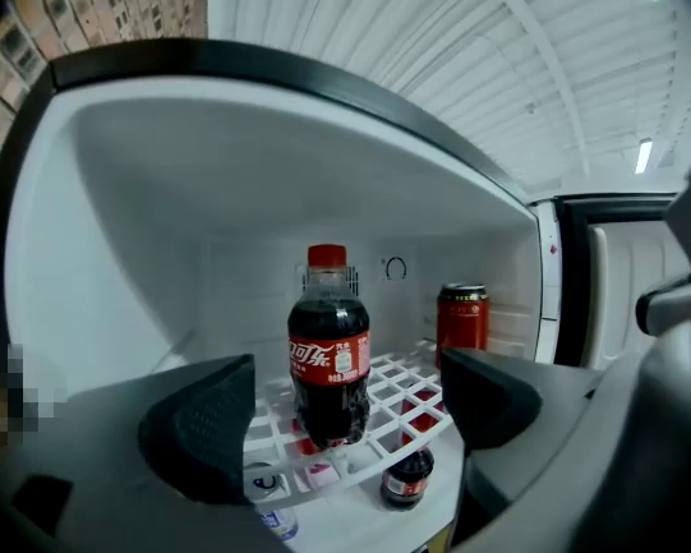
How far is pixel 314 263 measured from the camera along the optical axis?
13.4 centimetres

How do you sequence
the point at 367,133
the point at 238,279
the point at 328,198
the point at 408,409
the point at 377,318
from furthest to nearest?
the point at 377,318 > the point at 238,279 > the point at 408,409 > the point at 328,198 > the point at 367,133

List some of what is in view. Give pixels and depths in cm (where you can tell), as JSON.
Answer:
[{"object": "pale can", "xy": [279, 521]}, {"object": "red can", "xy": [464, 319], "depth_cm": 19.7}, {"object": "cola bottle", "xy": [327, 351], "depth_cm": 11.4}, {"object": "small dark bottle", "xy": [406, 479]}]

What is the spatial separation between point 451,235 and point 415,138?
231 mm

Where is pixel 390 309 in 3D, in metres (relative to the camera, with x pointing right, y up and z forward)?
(0.076, -0.057, 0.323)

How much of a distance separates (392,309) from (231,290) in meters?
0.247

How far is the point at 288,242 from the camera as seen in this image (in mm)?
237

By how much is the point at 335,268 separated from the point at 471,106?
247.1 cm

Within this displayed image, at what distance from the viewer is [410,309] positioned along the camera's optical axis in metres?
0.343

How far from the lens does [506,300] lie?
0.702ft

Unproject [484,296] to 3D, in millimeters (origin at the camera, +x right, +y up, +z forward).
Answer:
(162, -26, 198)

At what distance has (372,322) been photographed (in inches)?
11.98

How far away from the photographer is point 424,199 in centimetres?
12.1

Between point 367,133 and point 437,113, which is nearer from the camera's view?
point 367,133

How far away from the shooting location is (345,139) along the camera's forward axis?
0.197ft

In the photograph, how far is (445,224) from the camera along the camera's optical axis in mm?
190

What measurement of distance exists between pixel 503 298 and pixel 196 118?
0.323 m

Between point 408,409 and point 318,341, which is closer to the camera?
point 318,341
